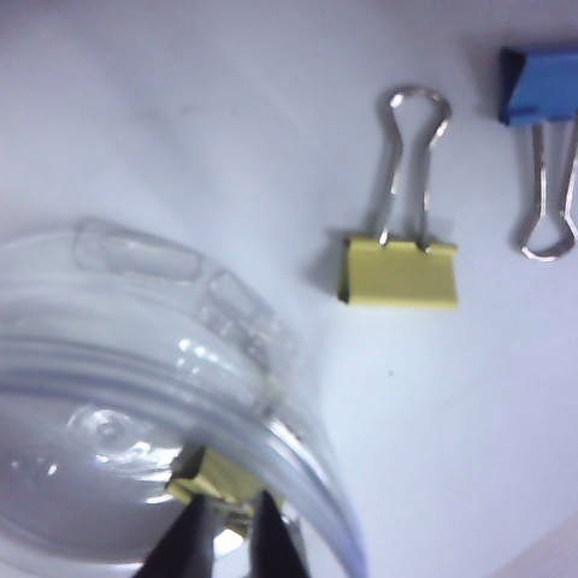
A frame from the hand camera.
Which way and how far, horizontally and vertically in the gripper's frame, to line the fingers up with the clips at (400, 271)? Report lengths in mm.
right 34, up 23
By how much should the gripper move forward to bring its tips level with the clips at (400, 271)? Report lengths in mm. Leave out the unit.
46
